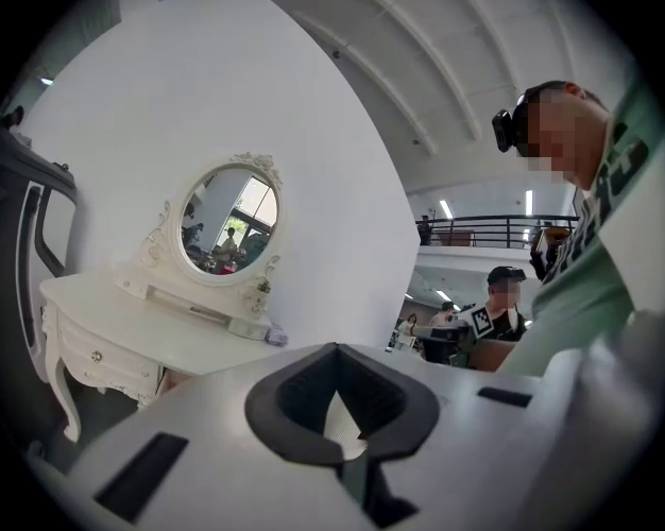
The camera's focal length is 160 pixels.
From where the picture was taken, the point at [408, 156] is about 443.6 cm away.
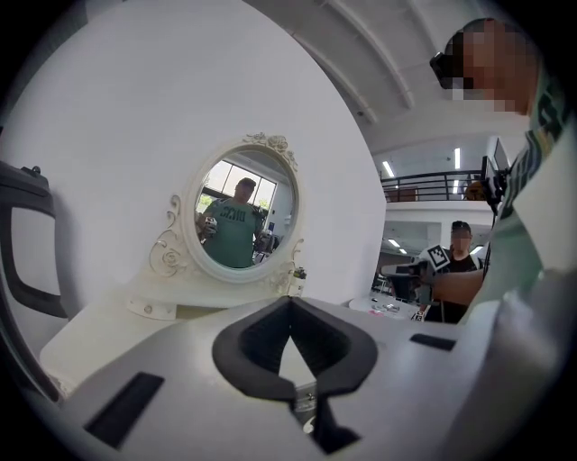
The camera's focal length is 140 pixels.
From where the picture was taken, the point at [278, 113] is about 61.7 cm away.
